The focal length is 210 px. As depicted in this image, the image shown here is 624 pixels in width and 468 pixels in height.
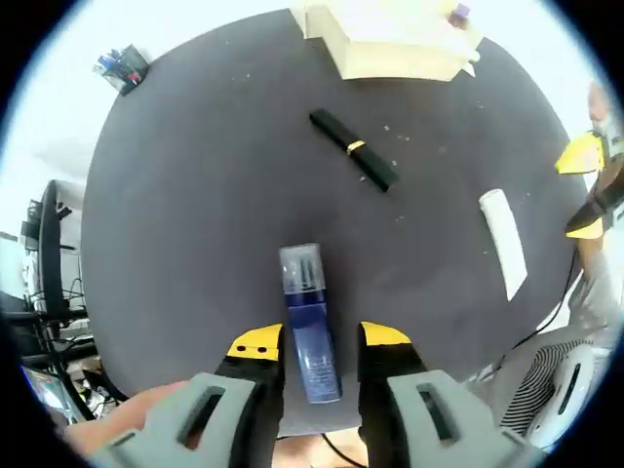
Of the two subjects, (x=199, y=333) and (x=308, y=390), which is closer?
(x=308, y=390)

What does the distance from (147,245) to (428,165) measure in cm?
29.2

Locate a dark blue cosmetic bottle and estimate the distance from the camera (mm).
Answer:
(309, 327), 121 mm

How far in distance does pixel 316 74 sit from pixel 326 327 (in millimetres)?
251

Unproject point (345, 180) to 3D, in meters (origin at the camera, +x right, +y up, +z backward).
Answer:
(0.024, 0.043, -0.163)

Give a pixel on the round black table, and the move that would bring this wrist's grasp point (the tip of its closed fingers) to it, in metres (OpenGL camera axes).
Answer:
(195,224), offset (-0.107, 0.059, -0.040)

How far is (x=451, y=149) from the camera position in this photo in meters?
0.164

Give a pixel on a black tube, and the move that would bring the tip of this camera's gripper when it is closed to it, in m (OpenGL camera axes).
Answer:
(354, 149), offset (0.034, 0.119, -0.031)

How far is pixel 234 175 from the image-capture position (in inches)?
6.67

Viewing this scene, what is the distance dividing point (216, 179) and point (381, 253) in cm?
15.7

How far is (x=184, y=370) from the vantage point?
0.144m

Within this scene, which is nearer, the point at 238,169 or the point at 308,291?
the point at 308,291

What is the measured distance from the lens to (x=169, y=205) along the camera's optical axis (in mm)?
170

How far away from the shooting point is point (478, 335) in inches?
5.33

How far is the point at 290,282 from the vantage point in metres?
0.127

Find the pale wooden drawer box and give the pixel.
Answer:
(394, 39)

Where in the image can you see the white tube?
(504,241)

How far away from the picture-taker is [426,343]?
13.9cm

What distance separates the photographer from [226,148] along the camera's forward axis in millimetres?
175

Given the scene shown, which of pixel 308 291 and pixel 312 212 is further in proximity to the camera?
pixel 312 212

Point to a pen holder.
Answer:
(122, 66)

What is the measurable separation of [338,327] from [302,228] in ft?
0.268

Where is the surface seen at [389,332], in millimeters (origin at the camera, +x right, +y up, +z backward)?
(36, -48, -87)
